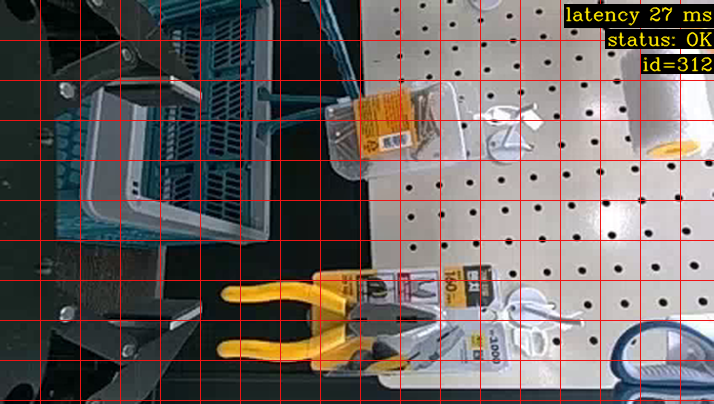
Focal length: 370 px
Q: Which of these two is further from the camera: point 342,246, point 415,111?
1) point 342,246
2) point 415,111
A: 1) point 342,246
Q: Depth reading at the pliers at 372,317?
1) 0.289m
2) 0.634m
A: 1) 0.289m
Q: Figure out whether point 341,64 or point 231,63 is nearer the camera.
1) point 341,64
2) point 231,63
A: 1) point 341,64
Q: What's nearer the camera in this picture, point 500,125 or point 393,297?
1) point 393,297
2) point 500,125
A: 1) point 393,297
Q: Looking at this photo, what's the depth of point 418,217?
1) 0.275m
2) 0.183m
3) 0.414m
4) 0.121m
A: 3) 0.414m
